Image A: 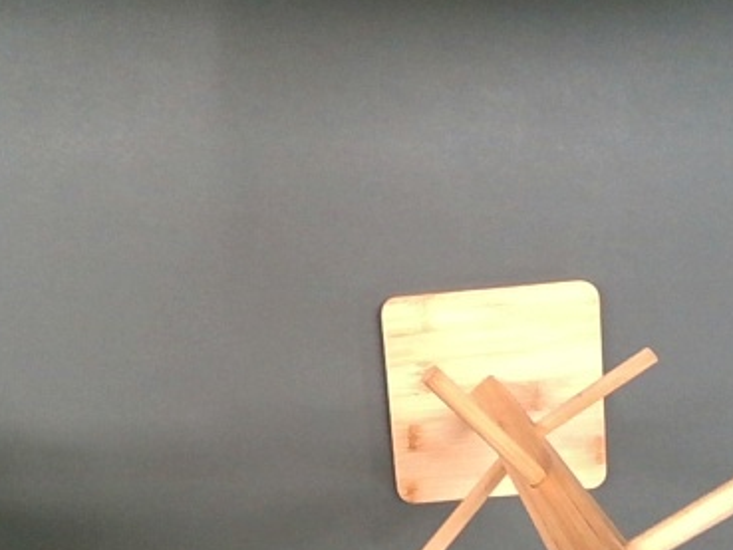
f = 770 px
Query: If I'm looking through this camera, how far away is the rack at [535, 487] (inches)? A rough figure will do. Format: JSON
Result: {"result_in": 14}
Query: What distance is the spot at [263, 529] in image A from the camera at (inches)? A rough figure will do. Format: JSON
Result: {"result_in": 24}
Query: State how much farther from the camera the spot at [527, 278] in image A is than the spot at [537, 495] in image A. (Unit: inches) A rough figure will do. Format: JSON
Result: {"result_in": 9}
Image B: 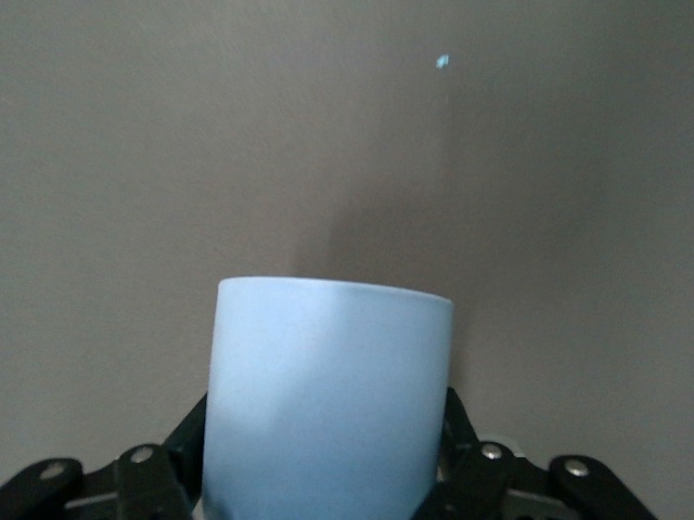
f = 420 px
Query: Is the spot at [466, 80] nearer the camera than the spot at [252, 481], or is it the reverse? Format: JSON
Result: {"result": "spot at [252, 481]"}
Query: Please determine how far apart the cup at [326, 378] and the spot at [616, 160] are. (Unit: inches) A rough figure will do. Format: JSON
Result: {"result_in": 9}
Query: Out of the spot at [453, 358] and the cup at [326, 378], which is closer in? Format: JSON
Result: {"result": "cup at [326, 378]"}
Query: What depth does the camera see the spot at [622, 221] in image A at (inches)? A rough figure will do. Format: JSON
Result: {"result_in": 23}
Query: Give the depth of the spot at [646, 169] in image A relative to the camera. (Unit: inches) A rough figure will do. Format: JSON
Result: {"result_in": 23}
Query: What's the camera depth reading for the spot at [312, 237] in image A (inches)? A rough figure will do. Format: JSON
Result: {"result_in": 23}
